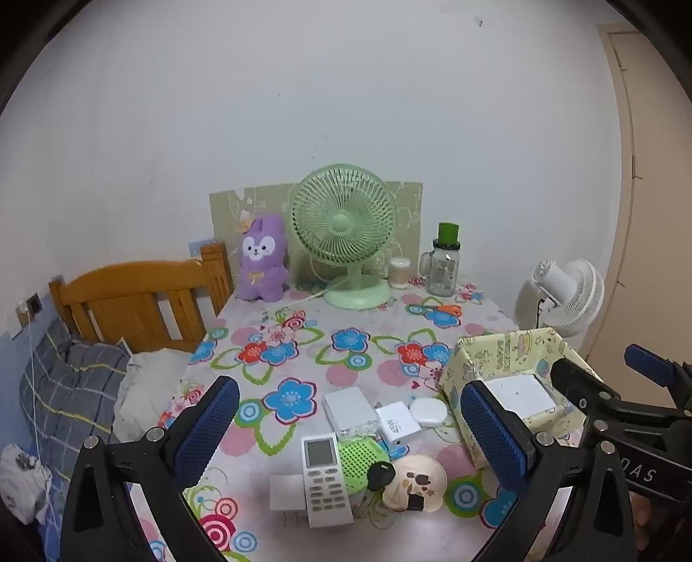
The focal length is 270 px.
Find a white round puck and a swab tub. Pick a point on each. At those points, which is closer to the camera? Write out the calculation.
White round puck: pixel (428, 412), depth: about 32.8 cm
Swab tub: pixel (399, 273), depth: about 69.7 cm
Compare the depths: 32.8 < 69.7
Answer: white round puck
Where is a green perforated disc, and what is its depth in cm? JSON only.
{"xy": [361, 465], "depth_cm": 27.1}
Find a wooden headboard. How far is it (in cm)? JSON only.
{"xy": [130, 298], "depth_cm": 68.1}
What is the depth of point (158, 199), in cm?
59.4
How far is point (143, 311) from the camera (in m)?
0.709
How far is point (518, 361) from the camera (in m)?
0.359
